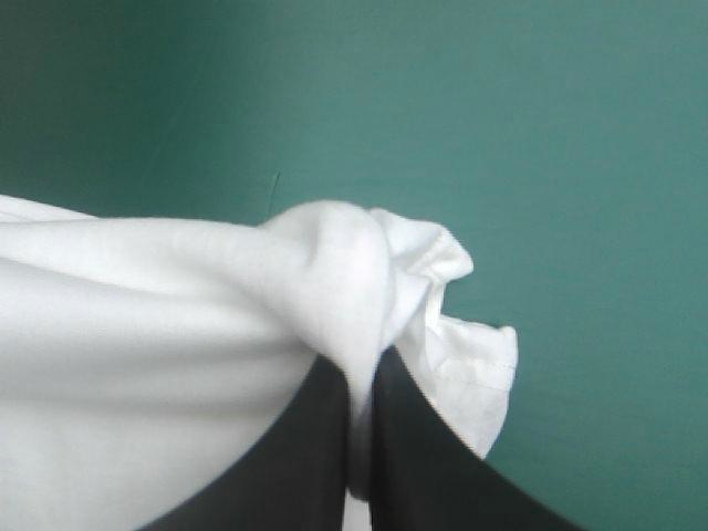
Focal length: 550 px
Range to the T-shirt @ (x=134, y=333)? Answer: 14.7 cm
Range to point (x=70, y=344)? Answer: 15.0 cm
Range to point (x=44, y=58)? Answer: 20.3 cm
Range to point (x=92, y=334)? Answer: 14.9 cm
Range to point (x=115, y=22)? Answer: 20.5 cm
